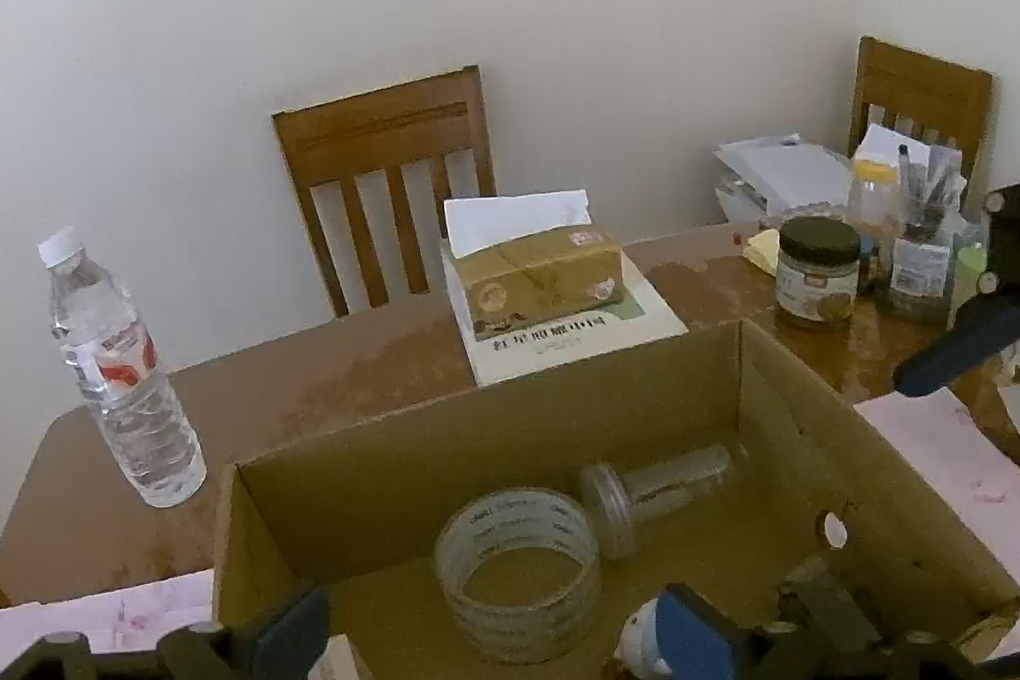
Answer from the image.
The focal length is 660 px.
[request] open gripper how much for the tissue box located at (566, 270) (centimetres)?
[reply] 7.1 cm
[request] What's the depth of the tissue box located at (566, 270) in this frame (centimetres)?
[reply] 50.4 cm
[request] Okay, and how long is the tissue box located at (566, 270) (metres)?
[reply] 0.129 m
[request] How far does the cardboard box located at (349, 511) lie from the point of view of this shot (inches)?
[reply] 13.7 in
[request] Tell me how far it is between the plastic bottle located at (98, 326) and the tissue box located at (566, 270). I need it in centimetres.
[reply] 34.9 cm
